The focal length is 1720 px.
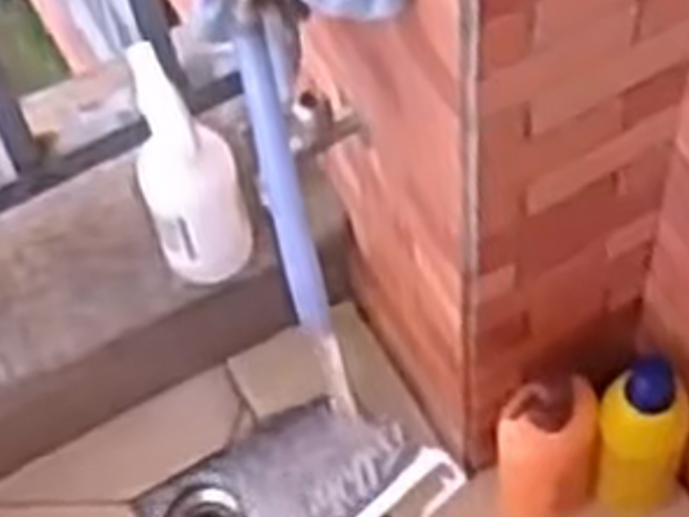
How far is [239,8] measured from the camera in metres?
0.991

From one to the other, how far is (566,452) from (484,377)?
0.096 meters

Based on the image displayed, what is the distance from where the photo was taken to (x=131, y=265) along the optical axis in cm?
146.2

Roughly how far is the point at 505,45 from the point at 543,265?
33.2 centimetres

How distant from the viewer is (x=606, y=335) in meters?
1.427

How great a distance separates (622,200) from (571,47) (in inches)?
10.40

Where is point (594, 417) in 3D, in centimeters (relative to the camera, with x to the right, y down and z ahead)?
(20.0, 12.7, 137.2)

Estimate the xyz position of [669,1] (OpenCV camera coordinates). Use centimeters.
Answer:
(18.6, -14.8, 97.8)

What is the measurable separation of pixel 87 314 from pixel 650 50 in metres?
0.626

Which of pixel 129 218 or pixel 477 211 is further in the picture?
pixel 129 218

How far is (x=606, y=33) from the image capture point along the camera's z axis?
0.974m

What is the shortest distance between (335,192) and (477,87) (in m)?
0.500

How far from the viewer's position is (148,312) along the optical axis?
1473 mm

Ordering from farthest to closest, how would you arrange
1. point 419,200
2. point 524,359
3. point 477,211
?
point 524,359 > point 419,200 > point 477,211

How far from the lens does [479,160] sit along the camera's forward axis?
1008 mm

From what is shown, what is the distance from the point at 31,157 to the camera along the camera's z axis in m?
1.354

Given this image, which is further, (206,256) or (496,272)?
(206,256)

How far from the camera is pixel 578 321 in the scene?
134.4 centimetres

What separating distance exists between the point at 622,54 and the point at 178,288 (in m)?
0.546

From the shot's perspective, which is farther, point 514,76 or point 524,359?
point 524,359

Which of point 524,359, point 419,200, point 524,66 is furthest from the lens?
point 524,359

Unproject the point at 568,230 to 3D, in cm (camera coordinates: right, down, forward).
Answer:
(15.8, -2.0, 120.7)

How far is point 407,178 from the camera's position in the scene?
1190 millimetres
